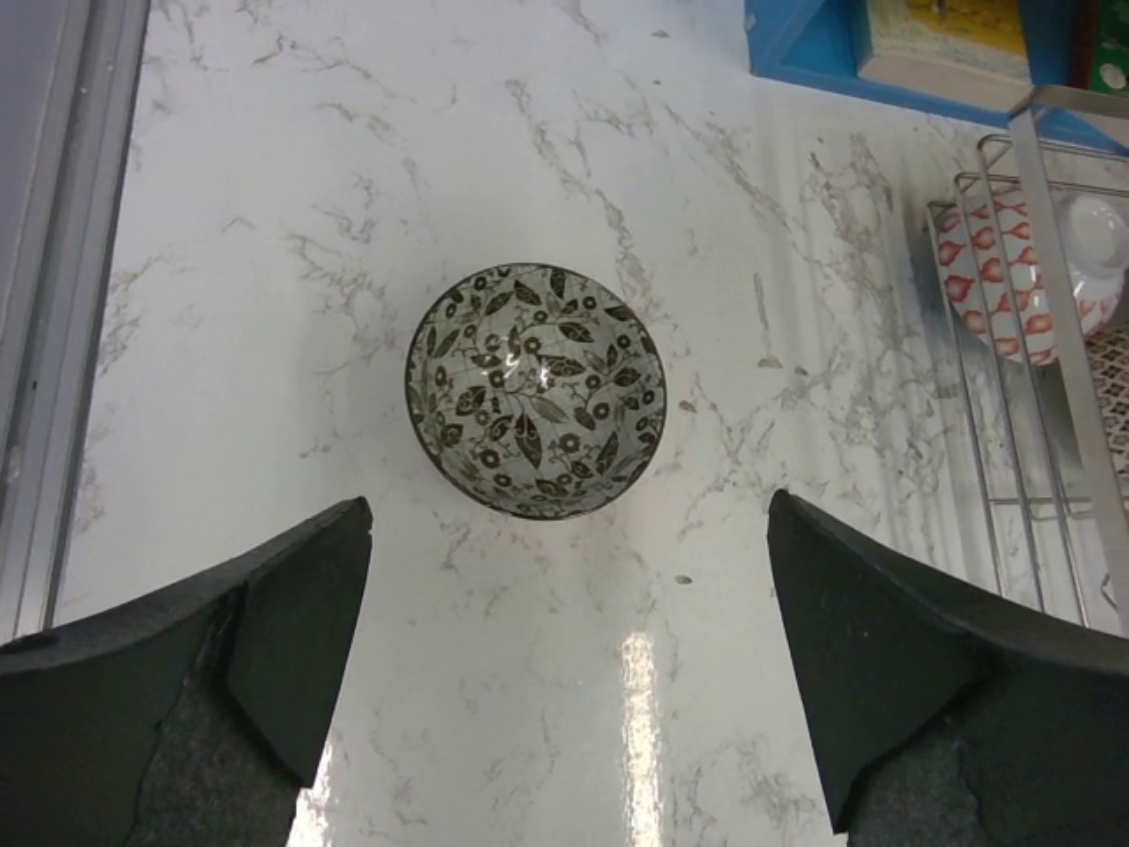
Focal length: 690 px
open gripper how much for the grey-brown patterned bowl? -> 4.6 in
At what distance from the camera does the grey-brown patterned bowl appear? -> 13.9 in
